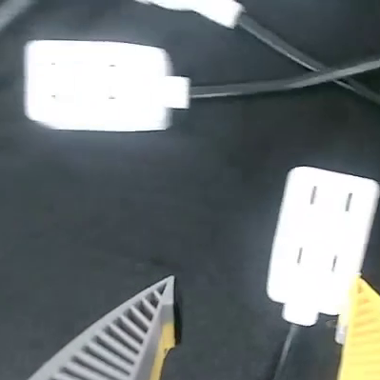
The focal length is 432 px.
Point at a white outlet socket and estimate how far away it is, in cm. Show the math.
Position in the image: (323, 243)
Edge pixels: (302, 325), (336, 172)
Apparent span = sqrt((336 - 302)^2 + (325 - 172)^2) = 157 px
True span: about 5.7 cm
Distance from the camera = focal length * true span / apparent span = 432 * 5.7 / 157 = 15.7 cm
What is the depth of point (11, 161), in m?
0.189
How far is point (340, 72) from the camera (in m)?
0.158
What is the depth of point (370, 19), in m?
0.161
